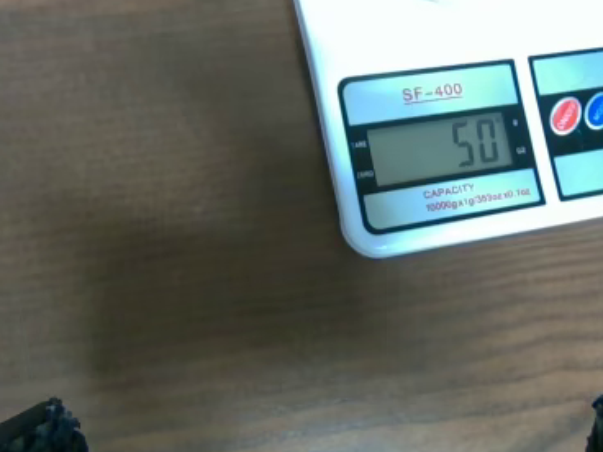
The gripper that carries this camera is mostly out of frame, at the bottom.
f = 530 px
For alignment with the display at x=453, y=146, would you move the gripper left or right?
right
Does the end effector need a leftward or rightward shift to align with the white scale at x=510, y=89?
right
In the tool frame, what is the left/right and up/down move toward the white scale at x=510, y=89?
right 6.3 centimetres / up 4.1 centimetres
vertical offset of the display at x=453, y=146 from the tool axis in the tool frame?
up 2.4 centimetres
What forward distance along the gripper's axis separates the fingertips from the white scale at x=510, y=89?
around 13.1 centimetres
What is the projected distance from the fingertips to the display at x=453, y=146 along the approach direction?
around 11.6 centimetres
